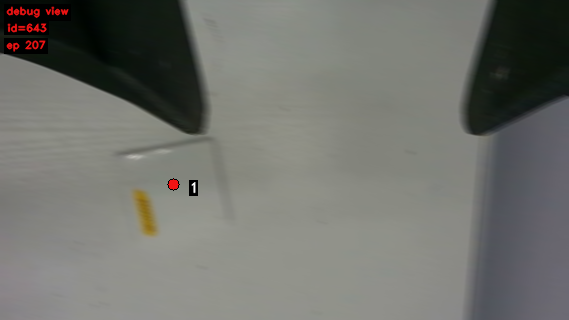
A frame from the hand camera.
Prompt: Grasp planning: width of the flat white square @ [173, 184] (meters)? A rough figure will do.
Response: ~0.08 m.

